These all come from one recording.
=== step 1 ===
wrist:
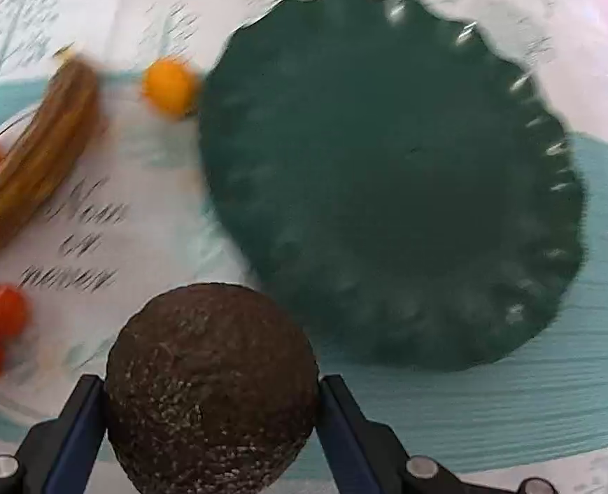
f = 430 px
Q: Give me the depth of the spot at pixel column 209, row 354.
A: 9.4 cm.
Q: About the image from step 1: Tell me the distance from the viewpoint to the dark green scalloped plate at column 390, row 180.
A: 23.4 cm.
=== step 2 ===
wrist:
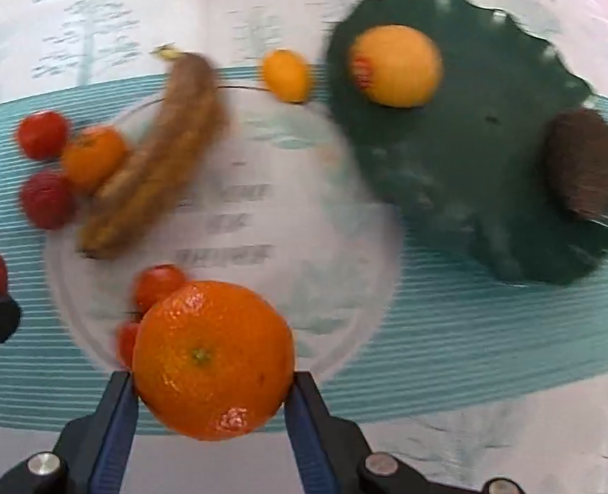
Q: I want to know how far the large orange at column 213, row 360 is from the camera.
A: 10.1 cm.
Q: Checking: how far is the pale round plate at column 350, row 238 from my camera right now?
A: 23.9 cm.
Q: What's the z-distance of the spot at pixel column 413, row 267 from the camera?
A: 23.7 cm.
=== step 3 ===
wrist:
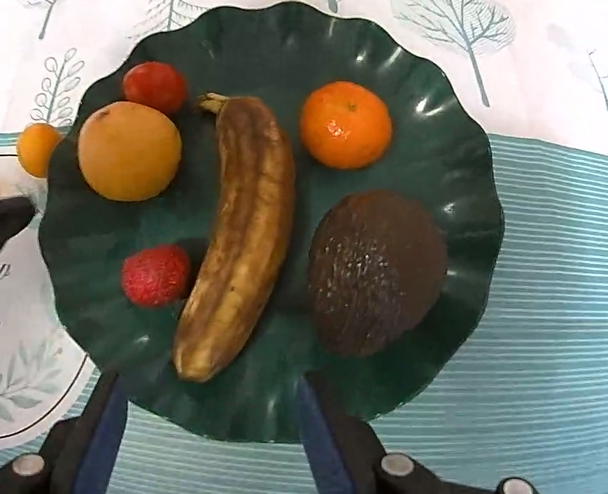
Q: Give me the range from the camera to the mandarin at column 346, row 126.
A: 20.0 cm.
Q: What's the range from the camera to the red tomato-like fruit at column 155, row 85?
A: 21.1 cm.
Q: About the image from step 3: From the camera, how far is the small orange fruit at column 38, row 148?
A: 21.1 cm.
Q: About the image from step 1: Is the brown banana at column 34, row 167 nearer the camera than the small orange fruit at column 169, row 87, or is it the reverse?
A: The brown banana.
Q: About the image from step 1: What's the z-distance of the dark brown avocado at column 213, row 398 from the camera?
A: 9.0 cm.
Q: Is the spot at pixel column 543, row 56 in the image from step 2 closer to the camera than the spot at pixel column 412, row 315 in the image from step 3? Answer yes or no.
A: No.
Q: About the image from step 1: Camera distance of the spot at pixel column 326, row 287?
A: 19.9 cm.
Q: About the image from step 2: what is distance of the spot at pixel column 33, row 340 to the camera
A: 19.5 cm.
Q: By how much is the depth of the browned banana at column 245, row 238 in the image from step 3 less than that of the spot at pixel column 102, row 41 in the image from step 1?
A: 6.9 cm.
